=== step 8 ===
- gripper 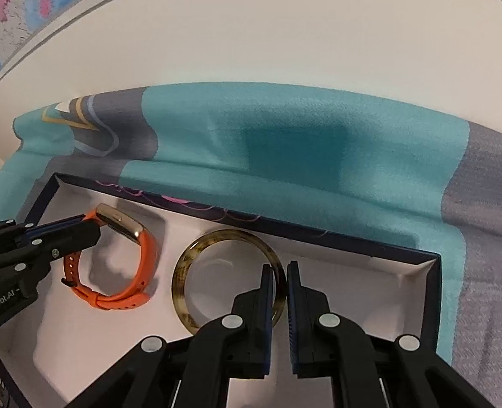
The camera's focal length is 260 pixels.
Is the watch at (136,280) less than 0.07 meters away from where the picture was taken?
No
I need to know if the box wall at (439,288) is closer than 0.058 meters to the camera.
No
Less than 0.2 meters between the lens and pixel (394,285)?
Yes
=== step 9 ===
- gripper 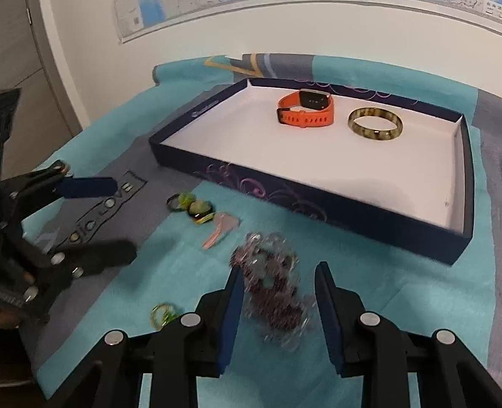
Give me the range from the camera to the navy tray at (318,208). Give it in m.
I'd estimate 0.170 meters.
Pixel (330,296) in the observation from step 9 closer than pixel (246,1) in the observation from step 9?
Yes
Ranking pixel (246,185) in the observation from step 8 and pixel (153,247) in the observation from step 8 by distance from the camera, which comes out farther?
Pixel (246,185) in the observation from step 8 lies farther out.
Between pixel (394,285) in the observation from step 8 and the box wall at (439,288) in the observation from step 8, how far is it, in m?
They're about 0.033 meters apart.
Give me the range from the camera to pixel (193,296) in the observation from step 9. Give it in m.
The depth is 0.157 meters.
